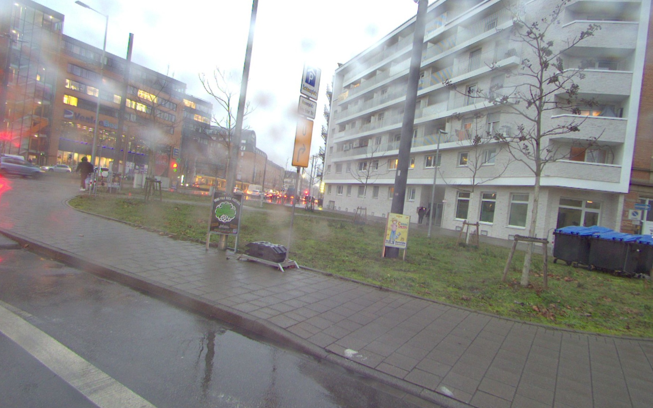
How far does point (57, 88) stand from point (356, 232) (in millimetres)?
85821

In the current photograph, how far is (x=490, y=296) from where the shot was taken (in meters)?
6.97

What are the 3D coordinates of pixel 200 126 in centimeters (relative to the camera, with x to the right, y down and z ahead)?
(-429, -254, 1280)

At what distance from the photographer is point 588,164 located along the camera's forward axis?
22.5 metres

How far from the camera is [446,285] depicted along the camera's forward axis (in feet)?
24.8

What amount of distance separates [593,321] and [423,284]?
2827mm

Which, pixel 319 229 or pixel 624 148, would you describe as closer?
pixel 319 229

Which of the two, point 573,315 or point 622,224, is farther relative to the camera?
point 622,224

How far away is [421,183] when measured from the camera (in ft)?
117

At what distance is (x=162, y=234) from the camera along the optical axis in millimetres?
9329

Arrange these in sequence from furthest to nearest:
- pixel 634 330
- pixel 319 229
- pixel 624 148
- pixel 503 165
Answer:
pixel 503 165 > pixel 624 148 > pixel 319 229 > pixel 634 330

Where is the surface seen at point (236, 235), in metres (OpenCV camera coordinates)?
(-2.00, 0.68, 8.30)

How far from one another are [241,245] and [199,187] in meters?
70.3

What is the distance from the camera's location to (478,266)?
34.7 ft

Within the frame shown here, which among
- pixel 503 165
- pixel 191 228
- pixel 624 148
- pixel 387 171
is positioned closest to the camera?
pixel 191 228

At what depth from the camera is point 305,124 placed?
712 cm

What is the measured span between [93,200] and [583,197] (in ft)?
91.0

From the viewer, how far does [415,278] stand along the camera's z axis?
26.0ft

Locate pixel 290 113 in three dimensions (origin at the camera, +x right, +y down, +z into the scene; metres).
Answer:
(-0.67, -1.62, 6.99)

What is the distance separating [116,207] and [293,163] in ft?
36.7

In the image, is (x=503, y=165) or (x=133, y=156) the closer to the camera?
(x=503, y=165)

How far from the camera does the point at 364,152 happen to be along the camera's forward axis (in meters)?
46.2

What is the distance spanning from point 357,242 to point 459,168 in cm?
2142
